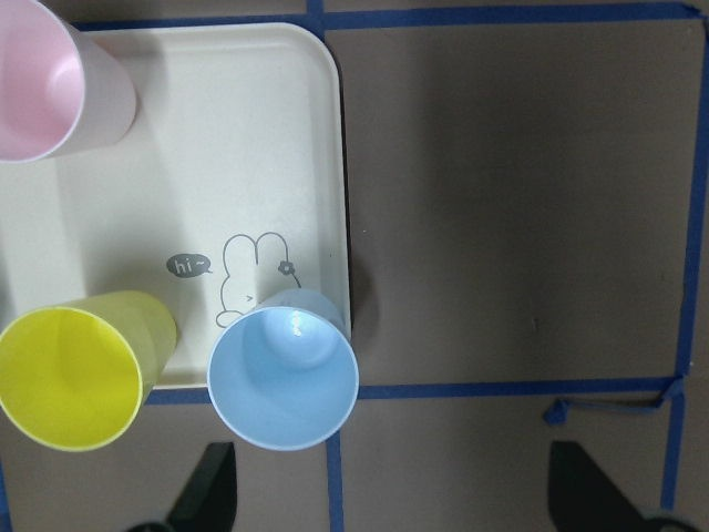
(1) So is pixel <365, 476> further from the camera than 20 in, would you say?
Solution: No
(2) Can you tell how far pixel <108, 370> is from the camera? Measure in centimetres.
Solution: 31.8 cm
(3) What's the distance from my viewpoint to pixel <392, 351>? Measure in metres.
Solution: 0.348 m
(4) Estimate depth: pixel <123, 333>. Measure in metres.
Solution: 0.259 m
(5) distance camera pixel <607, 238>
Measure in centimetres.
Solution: 33.2 cm
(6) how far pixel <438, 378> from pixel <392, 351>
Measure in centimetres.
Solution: 3.7 cm
